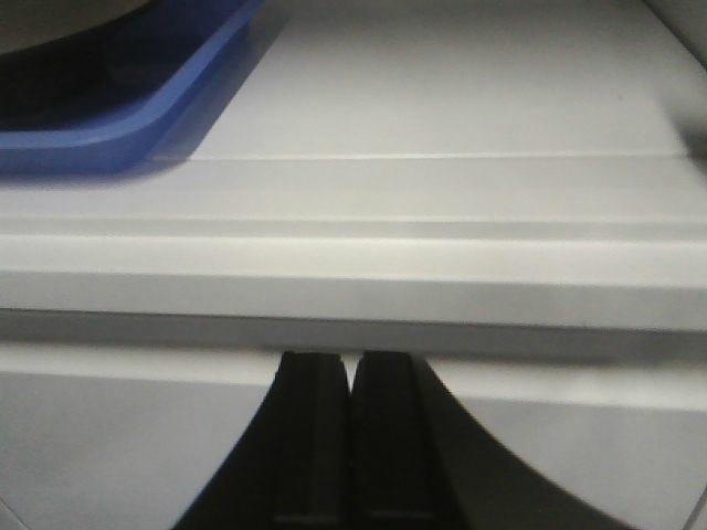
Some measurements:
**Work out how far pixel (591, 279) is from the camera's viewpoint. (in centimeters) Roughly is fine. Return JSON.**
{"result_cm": 19}

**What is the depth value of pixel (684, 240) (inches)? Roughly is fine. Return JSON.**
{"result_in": 8}

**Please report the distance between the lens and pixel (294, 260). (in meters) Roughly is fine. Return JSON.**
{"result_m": 0.21}

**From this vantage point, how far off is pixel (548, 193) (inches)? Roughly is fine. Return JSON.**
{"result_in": 9}

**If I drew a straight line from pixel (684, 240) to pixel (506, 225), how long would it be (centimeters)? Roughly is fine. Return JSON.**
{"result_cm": 6}

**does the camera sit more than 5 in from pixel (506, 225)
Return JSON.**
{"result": true}

